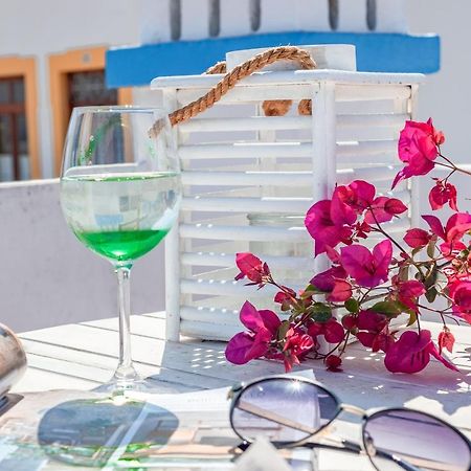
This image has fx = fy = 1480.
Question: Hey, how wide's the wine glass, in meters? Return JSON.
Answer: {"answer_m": 0.08}

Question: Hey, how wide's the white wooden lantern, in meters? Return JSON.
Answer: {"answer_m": 0.24}

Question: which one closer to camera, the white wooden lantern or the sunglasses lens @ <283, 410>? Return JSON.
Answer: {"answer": "sunglasses lens"}

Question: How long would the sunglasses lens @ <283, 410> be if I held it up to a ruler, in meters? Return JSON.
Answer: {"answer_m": 0.07}

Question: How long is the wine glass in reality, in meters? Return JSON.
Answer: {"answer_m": 0.20}

